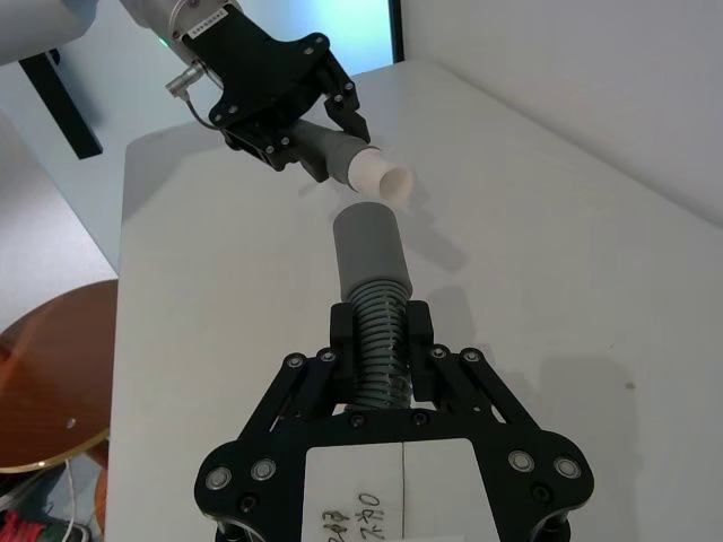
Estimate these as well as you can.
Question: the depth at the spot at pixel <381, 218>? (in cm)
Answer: Around 19.6 cm

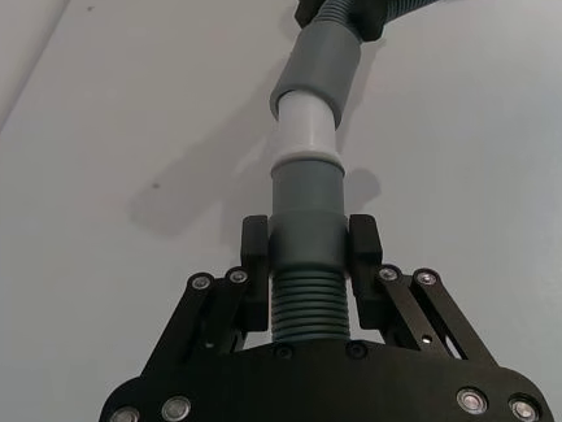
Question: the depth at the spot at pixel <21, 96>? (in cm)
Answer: Around 46.8 cm

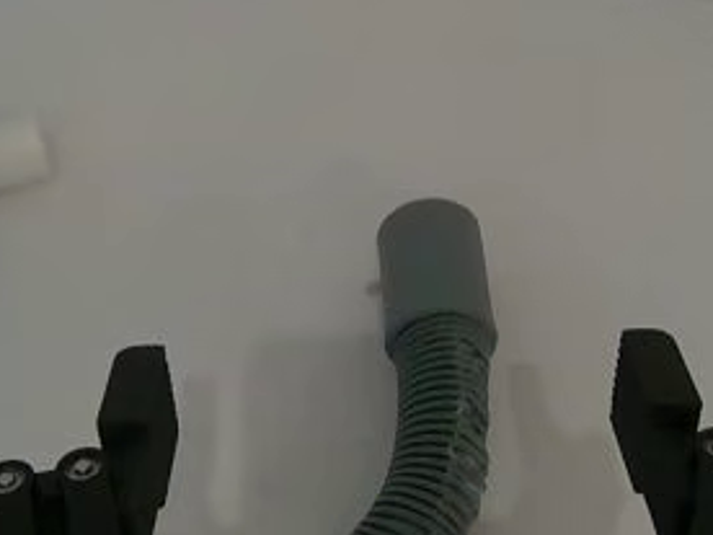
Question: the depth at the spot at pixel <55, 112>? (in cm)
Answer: Around 32.8 cm

